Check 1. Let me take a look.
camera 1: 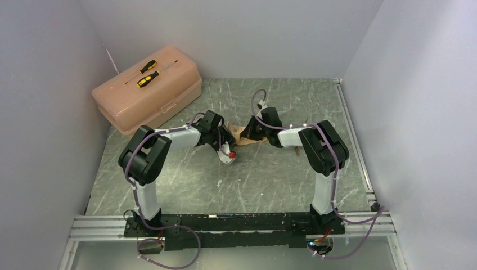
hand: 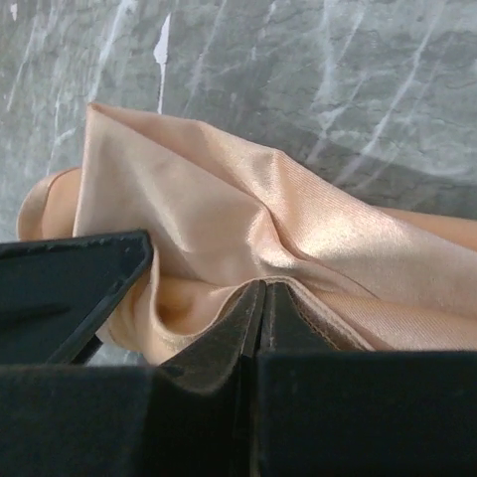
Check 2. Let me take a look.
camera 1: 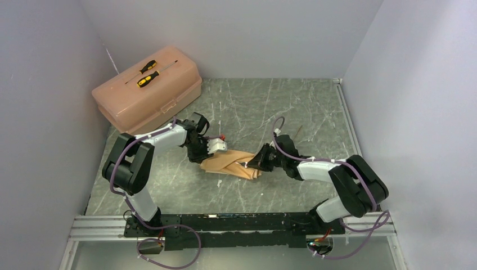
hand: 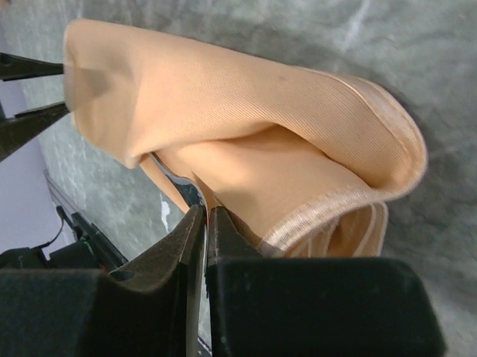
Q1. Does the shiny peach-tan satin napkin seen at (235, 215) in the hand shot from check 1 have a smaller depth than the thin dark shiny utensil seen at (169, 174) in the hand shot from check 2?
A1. Yep

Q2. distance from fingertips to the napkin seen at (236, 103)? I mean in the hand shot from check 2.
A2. Approximately 0.051m

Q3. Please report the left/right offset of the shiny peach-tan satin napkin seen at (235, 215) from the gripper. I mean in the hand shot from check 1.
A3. 0.012m to the left

